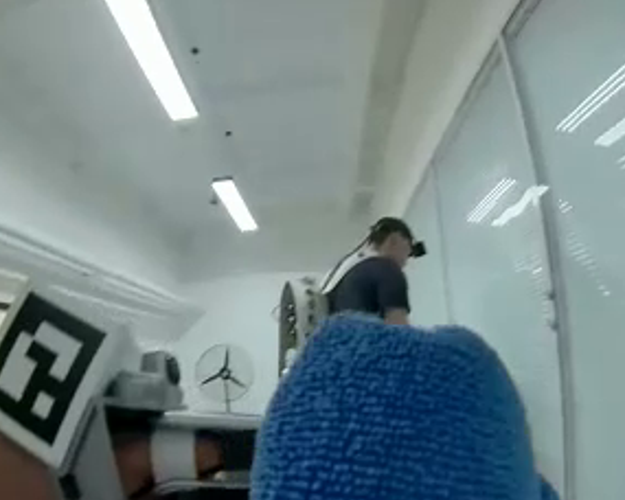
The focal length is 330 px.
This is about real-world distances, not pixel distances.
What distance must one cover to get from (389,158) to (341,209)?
1.394 m

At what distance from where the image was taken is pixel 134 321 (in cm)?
395.2

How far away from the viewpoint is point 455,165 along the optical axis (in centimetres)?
191.1

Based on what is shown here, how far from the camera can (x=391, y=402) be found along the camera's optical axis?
0.055 metres

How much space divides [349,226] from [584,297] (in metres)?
3.967

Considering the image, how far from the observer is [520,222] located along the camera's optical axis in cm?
116.0

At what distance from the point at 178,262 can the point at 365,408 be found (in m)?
4.957

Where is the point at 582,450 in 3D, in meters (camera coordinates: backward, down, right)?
(-0.656, 0.585, 0.812)

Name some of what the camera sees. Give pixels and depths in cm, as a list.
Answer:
- blue cloth [398,476]: 4.7 cm

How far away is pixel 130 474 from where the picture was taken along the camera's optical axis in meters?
0.127

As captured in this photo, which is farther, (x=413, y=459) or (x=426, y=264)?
(x=426, y=264)

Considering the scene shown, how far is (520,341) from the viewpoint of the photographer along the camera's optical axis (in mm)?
1088

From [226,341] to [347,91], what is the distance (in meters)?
3.004

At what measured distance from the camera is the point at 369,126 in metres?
3.491

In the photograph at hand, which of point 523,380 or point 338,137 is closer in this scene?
point 523,380

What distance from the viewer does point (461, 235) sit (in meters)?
1.775

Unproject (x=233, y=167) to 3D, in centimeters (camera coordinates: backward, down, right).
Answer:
(-397.0, -91.8, -88.2)

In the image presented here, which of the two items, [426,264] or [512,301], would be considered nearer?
[512,301]
